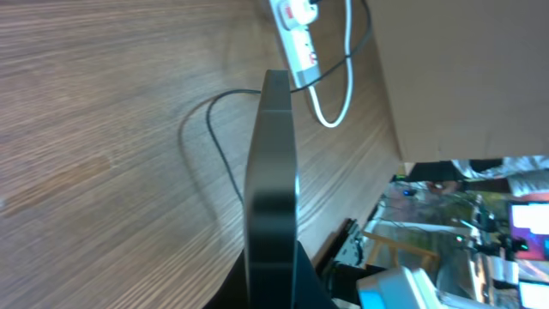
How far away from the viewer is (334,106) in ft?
1.995

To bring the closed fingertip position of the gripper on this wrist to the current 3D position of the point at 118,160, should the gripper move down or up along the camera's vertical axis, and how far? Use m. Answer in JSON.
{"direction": "up", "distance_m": 0.028}

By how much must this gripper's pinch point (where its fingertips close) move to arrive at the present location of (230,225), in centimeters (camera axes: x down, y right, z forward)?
(6.4, -6.2, 29.5)

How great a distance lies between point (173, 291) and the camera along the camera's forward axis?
0.326 metres

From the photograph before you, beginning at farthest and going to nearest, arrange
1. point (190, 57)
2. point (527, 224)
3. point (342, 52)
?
point (527, 224) → point (342, 52) → point (190, 57)

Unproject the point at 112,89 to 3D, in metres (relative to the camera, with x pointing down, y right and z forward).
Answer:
(-0.068, -0.169, 0.288)

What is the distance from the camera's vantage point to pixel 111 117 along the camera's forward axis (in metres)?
0.286

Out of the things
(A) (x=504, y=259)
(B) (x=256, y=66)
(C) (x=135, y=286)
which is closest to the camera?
(C) (x=135, y=286)

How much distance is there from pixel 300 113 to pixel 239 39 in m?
0.173

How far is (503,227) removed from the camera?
6.584ft

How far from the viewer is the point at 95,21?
0.279 meters

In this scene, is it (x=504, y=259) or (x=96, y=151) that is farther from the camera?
(x=504, y=259)

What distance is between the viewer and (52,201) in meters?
0.247

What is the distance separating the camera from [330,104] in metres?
0.597

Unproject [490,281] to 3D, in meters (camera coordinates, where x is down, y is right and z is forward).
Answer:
(0.857, 1.457, 1.863)

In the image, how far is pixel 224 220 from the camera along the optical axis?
383 mm

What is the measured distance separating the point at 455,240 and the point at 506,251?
10.50 inches

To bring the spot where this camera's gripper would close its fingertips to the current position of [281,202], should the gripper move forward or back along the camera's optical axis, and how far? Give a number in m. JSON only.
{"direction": "back", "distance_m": 0.039}

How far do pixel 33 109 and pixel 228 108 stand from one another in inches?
8.47

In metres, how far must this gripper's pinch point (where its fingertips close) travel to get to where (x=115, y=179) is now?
0.252

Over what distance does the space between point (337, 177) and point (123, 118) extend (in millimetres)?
439

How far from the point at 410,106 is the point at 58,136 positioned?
823 mm

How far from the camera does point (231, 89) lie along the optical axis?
40.2cm

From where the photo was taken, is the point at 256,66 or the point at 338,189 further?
the point at 338,189

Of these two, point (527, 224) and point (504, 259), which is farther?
point (527, 224)

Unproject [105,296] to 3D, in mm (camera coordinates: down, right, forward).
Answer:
(141, -169, 274)

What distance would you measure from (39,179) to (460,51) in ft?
2.738
